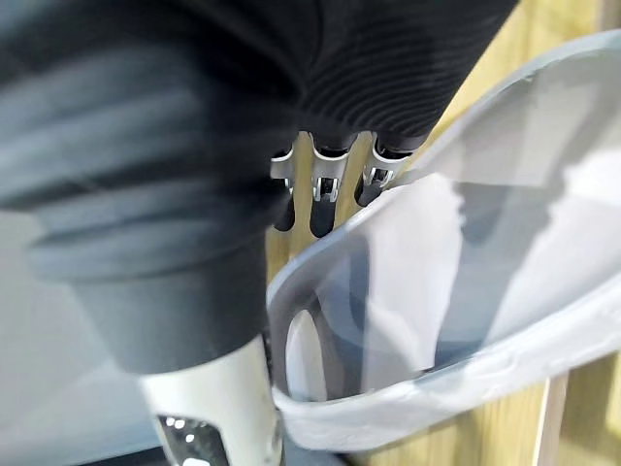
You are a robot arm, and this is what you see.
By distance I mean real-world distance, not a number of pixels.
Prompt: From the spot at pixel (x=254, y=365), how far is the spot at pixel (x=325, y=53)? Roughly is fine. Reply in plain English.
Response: Roughly 7 cm in a straight line.

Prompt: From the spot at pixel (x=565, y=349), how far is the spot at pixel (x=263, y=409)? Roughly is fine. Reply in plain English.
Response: Roughly 10 cm in a straight line.

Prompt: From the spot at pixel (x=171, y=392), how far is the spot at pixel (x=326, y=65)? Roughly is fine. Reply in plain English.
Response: Roughly 7 cm in a straight line.

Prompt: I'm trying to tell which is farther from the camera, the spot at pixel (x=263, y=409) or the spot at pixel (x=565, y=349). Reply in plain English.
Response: The spot at pixel (x=565, y=349) sits farther back.

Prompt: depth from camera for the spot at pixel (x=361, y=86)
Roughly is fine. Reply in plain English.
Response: I'd say 7 cm.

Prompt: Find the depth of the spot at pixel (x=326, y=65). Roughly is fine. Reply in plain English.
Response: 6 cm.

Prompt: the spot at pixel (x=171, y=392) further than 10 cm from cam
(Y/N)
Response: N

